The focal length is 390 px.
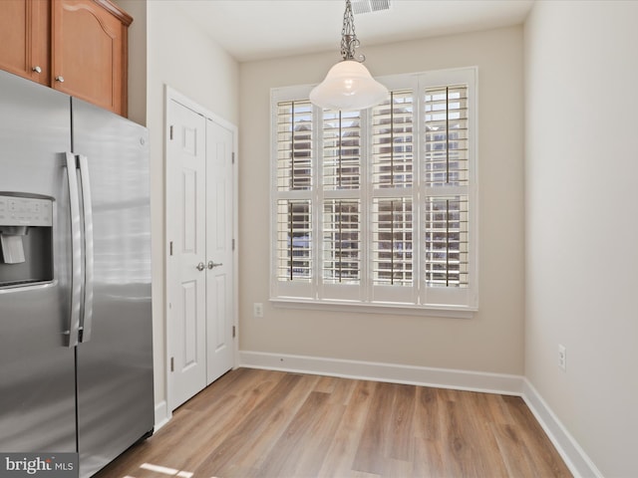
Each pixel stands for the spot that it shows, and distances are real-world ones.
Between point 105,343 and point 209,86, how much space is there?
6.86ft

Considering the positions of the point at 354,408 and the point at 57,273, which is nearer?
the point at 57,273

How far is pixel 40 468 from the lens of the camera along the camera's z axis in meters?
1.51

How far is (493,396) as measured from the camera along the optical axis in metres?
2.87

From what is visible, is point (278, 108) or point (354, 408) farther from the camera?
point (278, 108)

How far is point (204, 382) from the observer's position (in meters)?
2.96

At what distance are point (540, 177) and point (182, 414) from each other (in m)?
2.83

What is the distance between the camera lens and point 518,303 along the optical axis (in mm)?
2924

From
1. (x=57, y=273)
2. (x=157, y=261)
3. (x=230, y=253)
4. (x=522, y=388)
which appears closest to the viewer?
(x=57, y=273)

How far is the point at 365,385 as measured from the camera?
307 cm

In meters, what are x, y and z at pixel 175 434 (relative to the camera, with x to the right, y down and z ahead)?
(-0.86, 1.17, 2.31)

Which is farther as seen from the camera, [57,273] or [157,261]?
[157,261]

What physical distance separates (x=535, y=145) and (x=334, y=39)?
1.73 m

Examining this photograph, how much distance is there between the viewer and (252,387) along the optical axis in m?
3.03

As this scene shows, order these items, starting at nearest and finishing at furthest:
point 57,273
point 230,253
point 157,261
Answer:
point 57,273 → point 157,261 → point 230,253

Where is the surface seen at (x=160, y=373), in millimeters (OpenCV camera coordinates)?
(-998, 853, 2439)

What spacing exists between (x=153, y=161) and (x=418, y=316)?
225 cm

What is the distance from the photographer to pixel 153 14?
2.38 metres

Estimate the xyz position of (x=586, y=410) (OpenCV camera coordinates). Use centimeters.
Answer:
(129, 83, 187)

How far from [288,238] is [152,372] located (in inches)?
62.5

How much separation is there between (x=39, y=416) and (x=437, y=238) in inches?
104

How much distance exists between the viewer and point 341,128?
327 centimetres

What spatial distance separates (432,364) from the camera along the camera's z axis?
3.09 m
